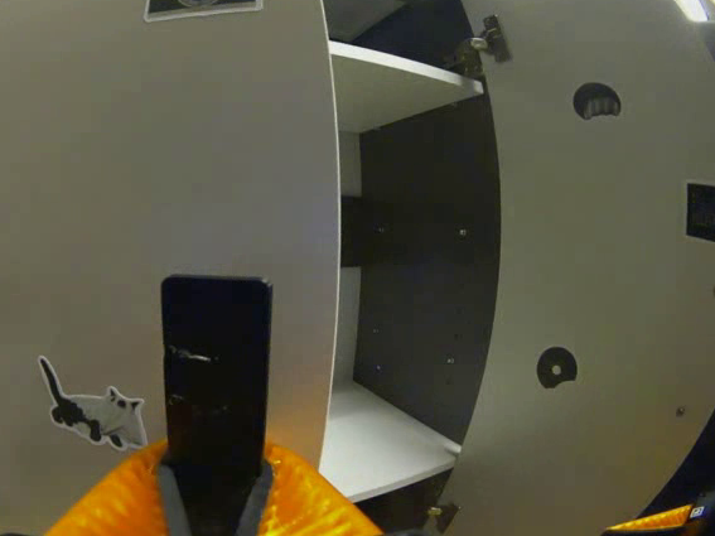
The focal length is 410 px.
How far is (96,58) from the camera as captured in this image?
0.104m

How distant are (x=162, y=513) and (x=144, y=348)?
0.069m

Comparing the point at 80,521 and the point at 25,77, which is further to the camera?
the point at 25,77

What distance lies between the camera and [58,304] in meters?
0.110

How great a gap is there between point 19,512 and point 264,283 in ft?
0.599

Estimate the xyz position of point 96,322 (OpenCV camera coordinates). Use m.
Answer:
(-0.088, 0.022, 0.116)

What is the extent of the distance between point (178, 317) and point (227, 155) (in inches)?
2.57

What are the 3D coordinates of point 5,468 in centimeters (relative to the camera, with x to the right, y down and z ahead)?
(-14.1, 10.7, 10.5)

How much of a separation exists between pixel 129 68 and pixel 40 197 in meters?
0.062

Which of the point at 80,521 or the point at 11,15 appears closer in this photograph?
the point at 80,521

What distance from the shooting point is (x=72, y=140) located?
104 mm

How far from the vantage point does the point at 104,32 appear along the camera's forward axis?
0.103 m

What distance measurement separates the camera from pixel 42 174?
102mm

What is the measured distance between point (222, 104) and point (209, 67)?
0.057 feet

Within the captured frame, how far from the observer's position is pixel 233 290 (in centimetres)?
9.5

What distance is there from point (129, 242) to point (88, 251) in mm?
15

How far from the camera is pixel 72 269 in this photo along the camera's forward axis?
110mm

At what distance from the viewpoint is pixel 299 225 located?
0.133 meters

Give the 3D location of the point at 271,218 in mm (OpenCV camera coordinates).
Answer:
(-28, -18, 130)

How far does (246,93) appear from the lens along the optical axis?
12.3 centimetres

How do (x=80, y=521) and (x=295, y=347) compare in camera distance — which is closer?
(x=80, y=521)
